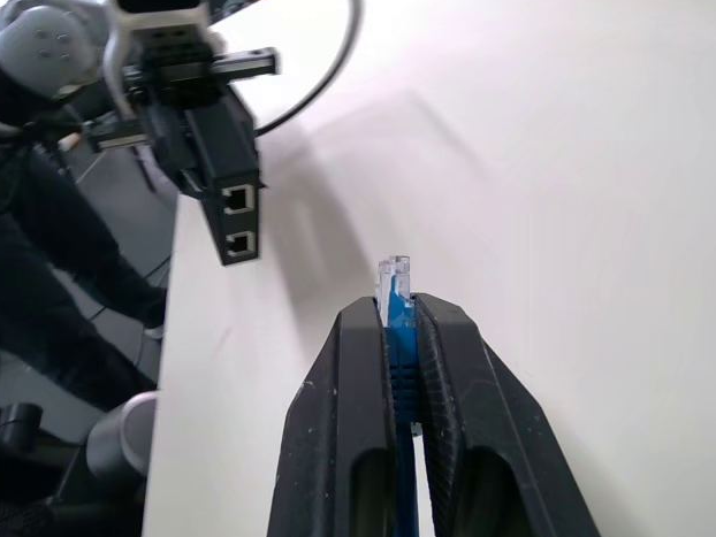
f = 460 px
How far does the point at 212,170 lie from the point of view of this shot? Measure in cm. -> 16.9
Is the point at 396,140 less than 60 cm away from where the picture was taken? (yes/no) -> Yes.
Along the viewing direction, how far away is the point at 296,470? Measure in cm. -> 5.9
The point at 396,140 to the point at 22,50, how far? Measure in cm. -> 22.6
Is the point at 22,50 located more distant from the camera compared to the point at 172,122? (yes/no) -> Yes.
What's the z-distance of the point at 424,140 from the camera? Measure in cm. -> 28.8
how far away is the point at 442,108 from the camera in this shot
Measure in cm. -> 30.1
